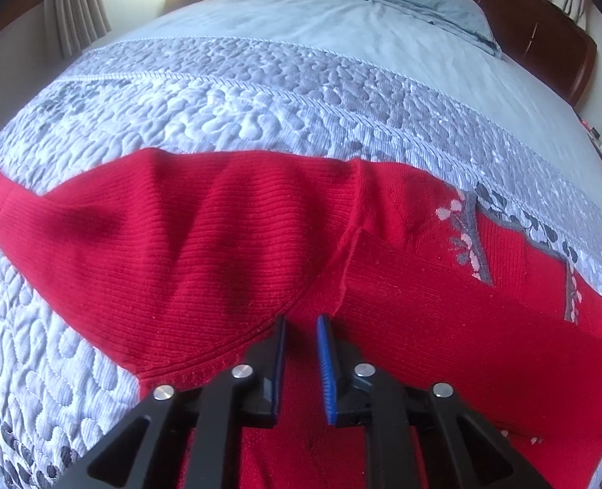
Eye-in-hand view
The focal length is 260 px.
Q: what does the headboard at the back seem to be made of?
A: dark brown wood, it looks like
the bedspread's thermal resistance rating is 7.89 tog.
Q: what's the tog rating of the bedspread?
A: the bedspread is rated at 7.89 tog.
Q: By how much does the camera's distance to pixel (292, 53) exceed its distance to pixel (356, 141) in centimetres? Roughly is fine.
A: 8 cm.
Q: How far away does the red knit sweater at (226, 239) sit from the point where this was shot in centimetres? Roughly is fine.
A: 13 cm.
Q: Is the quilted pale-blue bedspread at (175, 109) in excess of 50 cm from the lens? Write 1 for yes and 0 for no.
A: 0
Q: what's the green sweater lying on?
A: the sweater is actually red, and it's lying on a quilted bedspread.
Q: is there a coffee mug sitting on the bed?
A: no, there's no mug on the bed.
